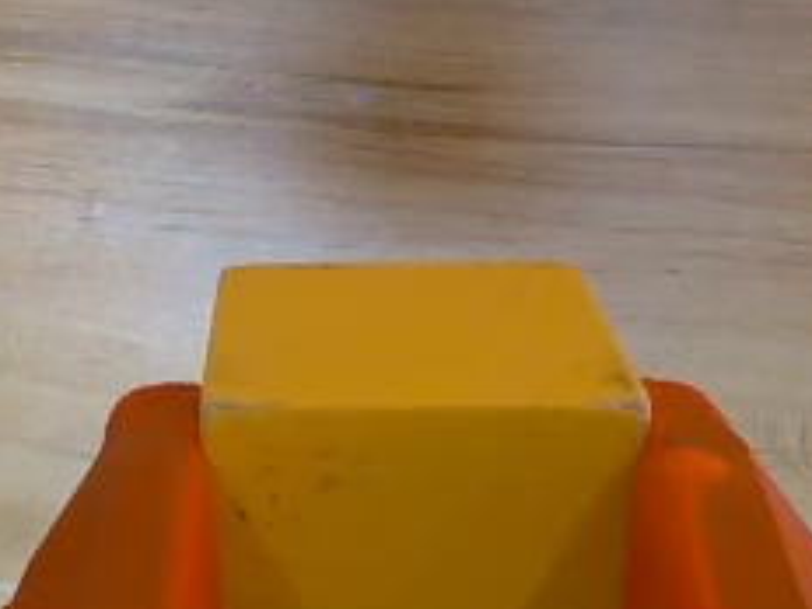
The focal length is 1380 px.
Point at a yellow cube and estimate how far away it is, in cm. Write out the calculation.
Position in the image: (421, 432)
Opposite edges: (222, 509), (628, 509)
Span in pixels = 628 - 222 = 406 px
True span ≈ 3.9 cm
Depth = focal length * true span / span in pixels = 1380 * 3.9 / 406 = 13.3 cm
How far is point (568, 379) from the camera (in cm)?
13.0
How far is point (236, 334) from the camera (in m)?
0.139
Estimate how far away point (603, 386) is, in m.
0.129
